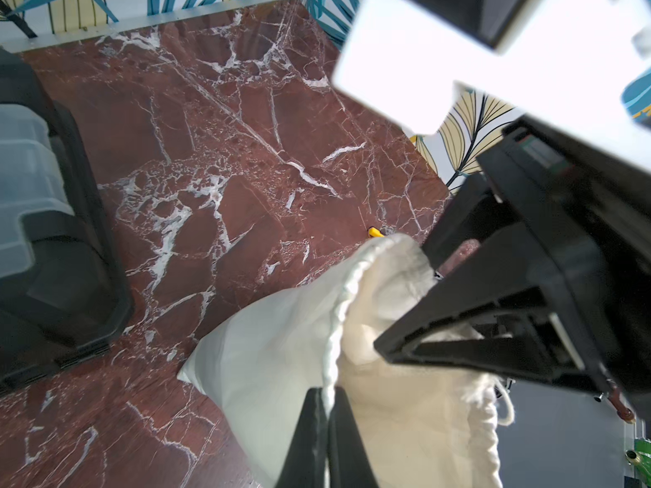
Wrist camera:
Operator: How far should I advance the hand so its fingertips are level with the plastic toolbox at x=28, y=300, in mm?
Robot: Approximately 61 mm.
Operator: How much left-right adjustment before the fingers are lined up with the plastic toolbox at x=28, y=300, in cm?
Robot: That's 16.2 cm to the left.
